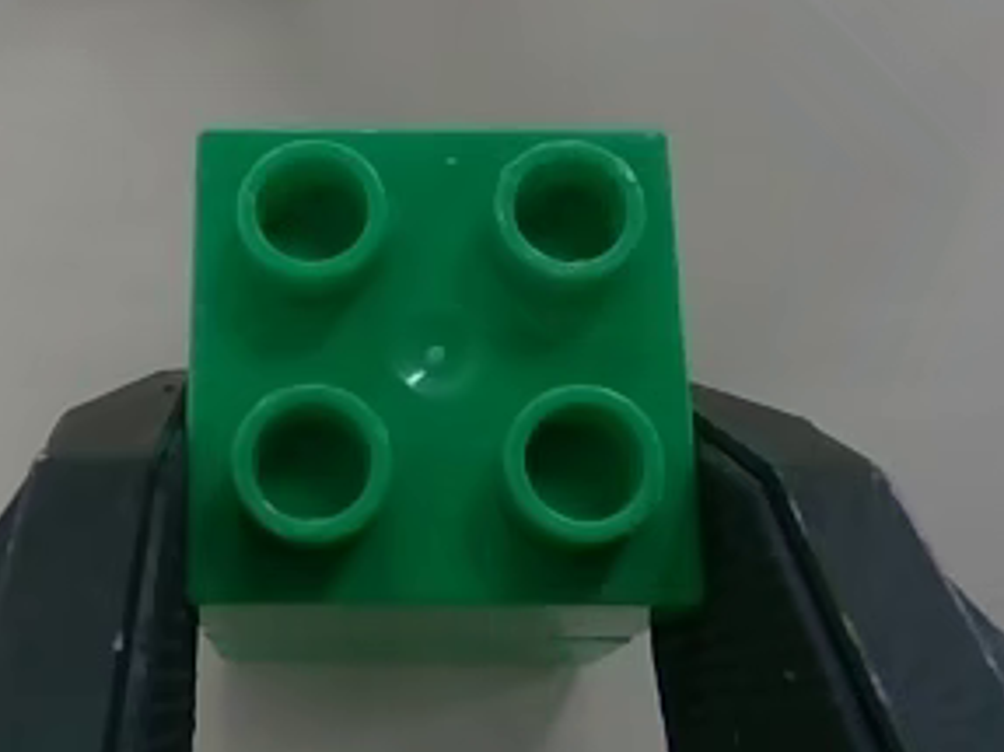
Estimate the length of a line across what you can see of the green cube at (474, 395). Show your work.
True span ≈ 3.1 cm
Endpoints: (190, 395), (687, 395)
Span in pixels = 687 − 190 = 497 px
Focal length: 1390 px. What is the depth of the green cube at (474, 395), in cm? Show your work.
Distance = focal length × true span / span in pixels = 1390 × 3.1 / 497 = 8.7 cm
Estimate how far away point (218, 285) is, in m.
0.09
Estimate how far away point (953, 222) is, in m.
0.13
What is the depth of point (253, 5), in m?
0.14
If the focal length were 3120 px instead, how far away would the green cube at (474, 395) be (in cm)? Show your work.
Distance = focal length × true span / span in pixels = 3120 × 3.1 / 497 = 19.5 cm
